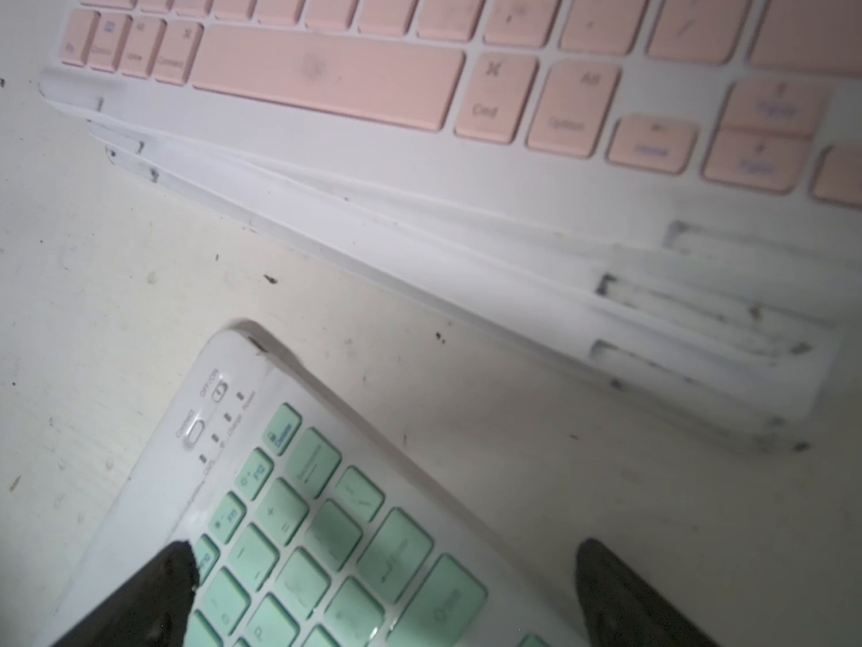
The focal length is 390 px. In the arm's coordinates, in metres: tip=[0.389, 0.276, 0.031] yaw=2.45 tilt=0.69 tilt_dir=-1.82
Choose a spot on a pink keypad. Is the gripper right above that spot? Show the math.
Pink keypad: at (324, 79)
Going straight down, the gripper lands at: (407, 538)
Error right in the picture ≈ -0.013 m
Error up in the picture ≈ 0.114 m
Picture right, in the arm's axes = (cos(yaw), sin(yaw)) = (cos(2.45), sin(2.45)) = (-0.770, 0.638)
Picture up, in the arm's axes = (-sin(yaw), cos(yaw)) = (-0.638, -0.770)
Move = error right × picture right + error up × picture up = -0.013 × (-0.770, 0.638) + 0.114 × (-0.638, -0.770) = (-0.063, -0.096) m
Goal = tip + move = (0.389, 0.276) + (-0.063, -0.096) = (0.326, 0.180) m
Length of the move = √((-0.063)² + (-0.096)²) = 0.115 m
Lined up (within 0.02 m)? 0.115 ≥ 0.02, so no
